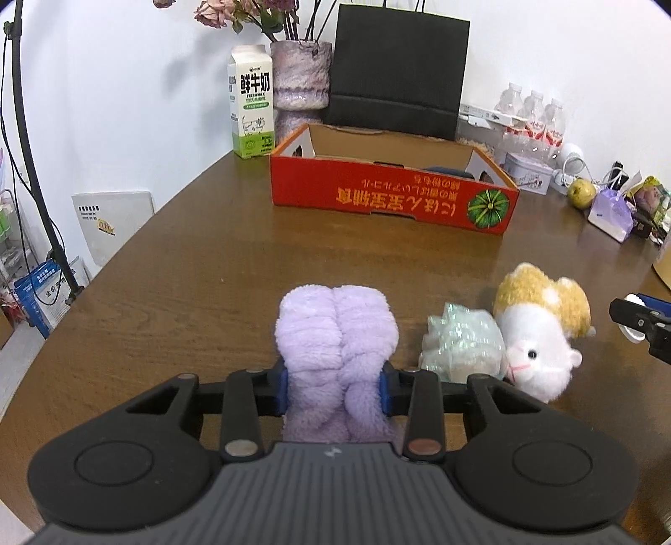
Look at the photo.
[INFO] extra depth of the brown table at (210, 260) over the fluffy purple headband at (336, 336): 18 cm
[INFO] the fluffy purple headband at (336, 336) to the spot at pixel (543, 335) dist: 16 cm
[INFO] depth order the black paper bag at (399, 71) vs the yellow-and-white plush hamster at (541, 336) - farther: the black paper bag
[INFO] depth reading for the open red cardboard box at (390, 197): 38 cm
[INFO] direct distance the yellow-and-white plush hamster at (541, 336)–the milk carton at (252, 105): 58 cm
[INFO] more distant of the spot at pixel (548, 474) / the milk carton at (252, 105): the milk carton at (252, 105)
[INFO] the spot at pixel (200, 86) distance from viewpoint: 63 cm
[INFO] measured depth of the spot at pixel (144, 91): 63 cm
